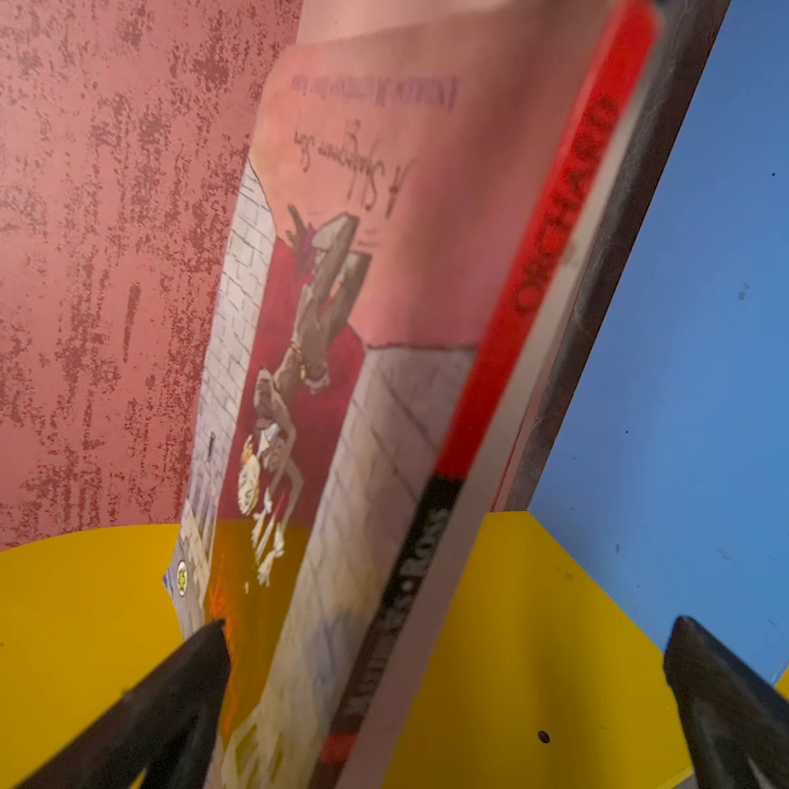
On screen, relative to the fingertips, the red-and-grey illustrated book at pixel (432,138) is higher.
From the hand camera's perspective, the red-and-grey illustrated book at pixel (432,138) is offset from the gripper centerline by 9 centimetres up.
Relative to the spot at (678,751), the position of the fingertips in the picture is higher.
